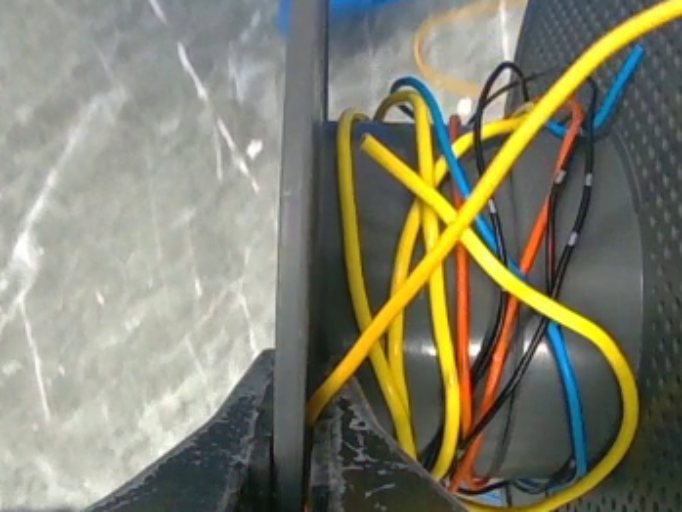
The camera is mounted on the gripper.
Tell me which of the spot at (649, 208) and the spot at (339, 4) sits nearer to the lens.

spot at (649, 208)

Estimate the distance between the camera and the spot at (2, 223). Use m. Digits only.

0.403

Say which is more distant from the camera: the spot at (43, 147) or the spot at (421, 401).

spot at (43, 147)

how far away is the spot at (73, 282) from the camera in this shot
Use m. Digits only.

0.408

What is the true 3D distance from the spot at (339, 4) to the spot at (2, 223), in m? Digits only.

0.189

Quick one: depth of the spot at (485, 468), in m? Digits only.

0.165

